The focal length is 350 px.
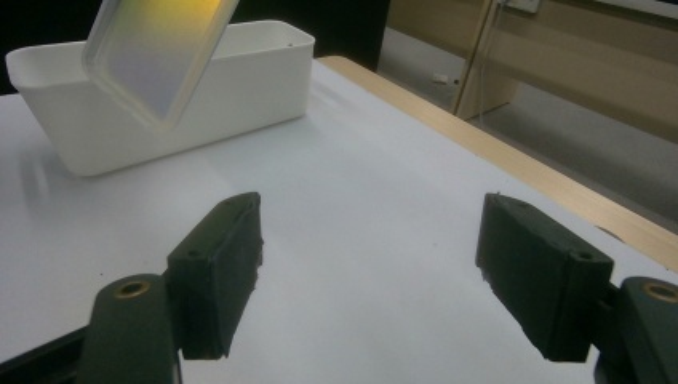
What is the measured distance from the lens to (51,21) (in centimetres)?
72.1

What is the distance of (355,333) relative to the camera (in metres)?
0.233

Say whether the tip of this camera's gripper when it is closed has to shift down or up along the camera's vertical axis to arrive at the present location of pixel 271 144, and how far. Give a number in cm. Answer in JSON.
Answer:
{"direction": "up", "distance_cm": 6.0}

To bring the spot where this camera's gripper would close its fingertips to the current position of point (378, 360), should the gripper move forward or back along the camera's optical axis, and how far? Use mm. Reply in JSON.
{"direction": "forward", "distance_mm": 108}

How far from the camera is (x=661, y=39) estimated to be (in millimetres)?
1165

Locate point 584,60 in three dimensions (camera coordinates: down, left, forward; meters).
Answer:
(-0.518, -0.968, 1.356)

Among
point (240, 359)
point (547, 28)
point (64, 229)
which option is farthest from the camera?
point (547, 28)

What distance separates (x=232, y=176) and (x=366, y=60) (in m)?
1.205

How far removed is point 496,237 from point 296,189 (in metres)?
0.264

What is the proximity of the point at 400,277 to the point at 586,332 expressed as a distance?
0.208 metres

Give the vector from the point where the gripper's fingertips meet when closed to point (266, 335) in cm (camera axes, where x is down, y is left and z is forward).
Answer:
(8.7, 5.6, 11.5)

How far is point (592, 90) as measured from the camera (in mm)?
1374

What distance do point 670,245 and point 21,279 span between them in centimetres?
56.5

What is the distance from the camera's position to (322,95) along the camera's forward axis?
0.498m

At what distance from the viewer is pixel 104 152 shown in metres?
0.320

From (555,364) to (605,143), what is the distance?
7.114ft

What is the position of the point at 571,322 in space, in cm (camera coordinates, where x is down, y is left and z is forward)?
(2.5, -4.4, 6.6)

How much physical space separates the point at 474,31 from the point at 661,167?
46.34 inches

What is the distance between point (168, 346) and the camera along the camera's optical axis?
51 mm

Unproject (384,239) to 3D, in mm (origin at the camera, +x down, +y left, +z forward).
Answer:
(41, -40, 300)

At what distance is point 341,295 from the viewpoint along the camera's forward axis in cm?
25.5

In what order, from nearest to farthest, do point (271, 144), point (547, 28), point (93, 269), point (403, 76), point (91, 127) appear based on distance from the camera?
point (93, 269)
point (91, 127)
point (271, 144)
point (547, 28)
point (403, 76)

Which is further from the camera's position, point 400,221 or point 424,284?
point 400,221

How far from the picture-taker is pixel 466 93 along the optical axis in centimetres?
183.4

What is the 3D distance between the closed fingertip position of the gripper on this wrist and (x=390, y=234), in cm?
19.8

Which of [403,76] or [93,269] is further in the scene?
[403,76]

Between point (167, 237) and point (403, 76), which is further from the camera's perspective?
point (403, 76)
